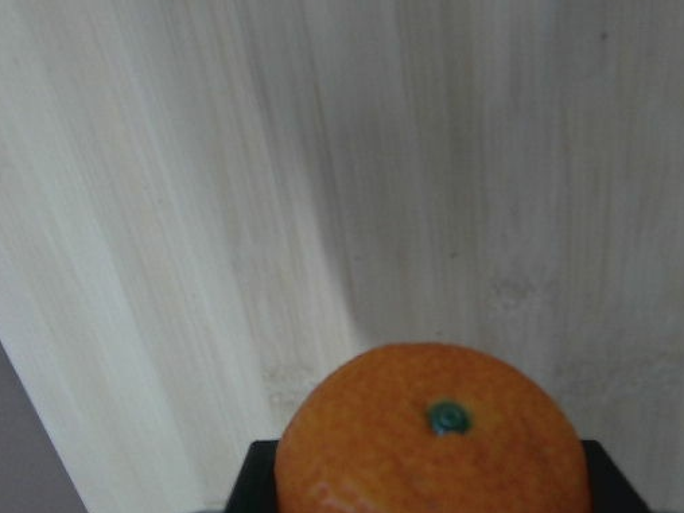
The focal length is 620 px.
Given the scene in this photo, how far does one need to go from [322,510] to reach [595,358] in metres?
0.11

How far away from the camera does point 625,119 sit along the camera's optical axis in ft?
0.50

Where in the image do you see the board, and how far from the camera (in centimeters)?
(397, 139), 16.6 centimeters

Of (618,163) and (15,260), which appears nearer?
(618,163)

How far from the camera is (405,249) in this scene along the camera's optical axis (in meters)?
0.18

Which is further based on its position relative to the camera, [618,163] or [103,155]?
[103,155]

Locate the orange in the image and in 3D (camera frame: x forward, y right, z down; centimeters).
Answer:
(434, 463), at (11.7, 1.7, 3.9)

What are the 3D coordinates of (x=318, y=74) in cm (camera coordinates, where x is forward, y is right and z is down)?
(16.1, -0.6, -4.7)

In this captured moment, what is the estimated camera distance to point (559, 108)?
154 millimetres

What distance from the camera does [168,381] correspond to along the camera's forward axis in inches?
8.80

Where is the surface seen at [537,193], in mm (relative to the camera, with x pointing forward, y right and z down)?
(166, 53, -17)

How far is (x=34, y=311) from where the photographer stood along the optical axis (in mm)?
219

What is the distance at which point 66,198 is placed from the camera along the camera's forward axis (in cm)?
19.3

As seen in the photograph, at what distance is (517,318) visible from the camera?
0.19 meters

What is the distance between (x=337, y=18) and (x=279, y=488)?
109 millimetres

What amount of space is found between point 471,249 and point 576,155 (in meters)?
0.04

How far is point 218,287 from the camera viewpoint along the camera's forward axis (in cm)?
19.9

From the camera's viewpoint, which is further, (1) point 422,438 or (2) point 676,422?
(2) point 676,422
